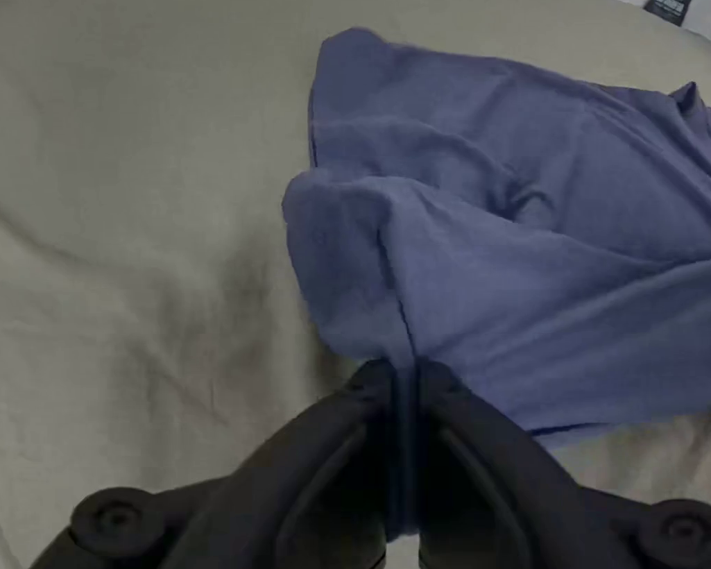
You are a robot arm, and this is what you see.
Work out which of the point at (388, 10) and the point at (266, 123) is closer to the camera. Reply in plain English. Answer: The point at (266, 123) sits closer.
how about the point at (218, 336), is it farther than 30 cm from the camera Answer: No.
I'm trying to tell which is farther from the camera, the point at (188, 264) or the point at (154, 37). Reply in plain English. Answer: I think the point at (154, 37).
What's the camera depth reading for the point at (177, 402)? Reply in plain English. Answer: Approximately 17.7 cm.
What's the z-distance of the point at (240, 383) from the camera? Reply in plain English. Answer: About 18.6 cm.
